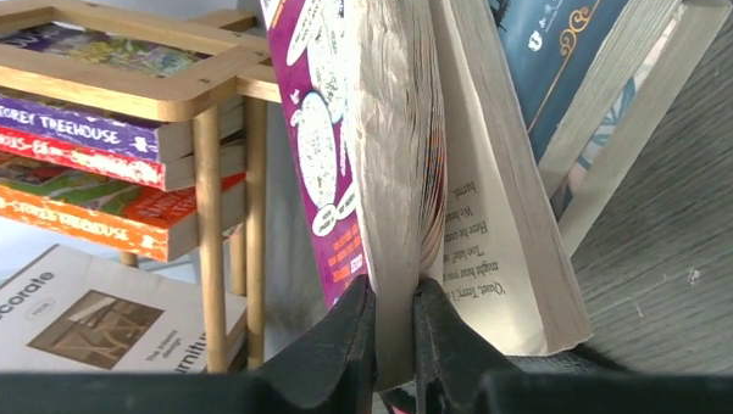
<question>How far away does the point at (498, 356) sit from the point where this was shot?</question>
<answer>3.3 in</answer>
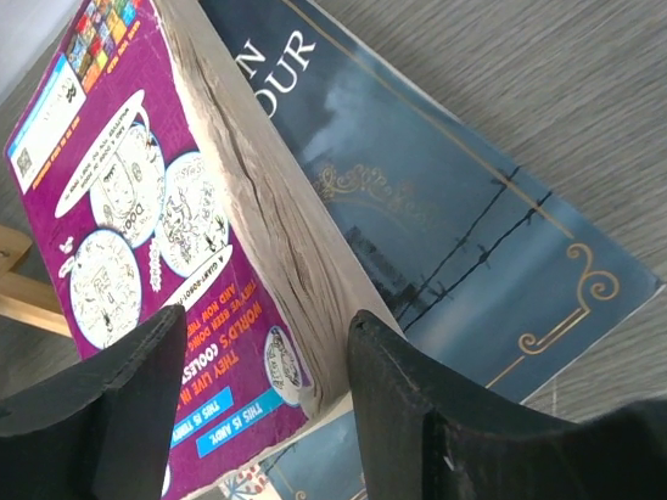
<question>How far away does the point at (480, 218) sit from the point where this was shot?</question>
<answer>6.5 in</answer>
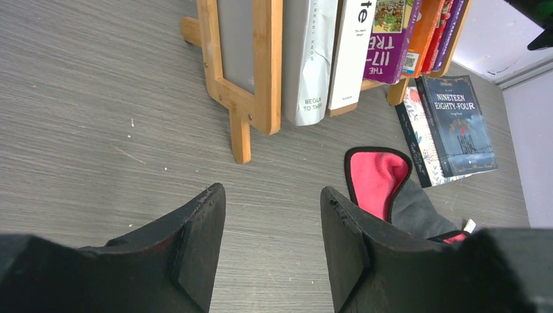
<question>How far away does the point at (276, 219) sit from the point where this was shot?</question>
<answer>14.9 in</answer>
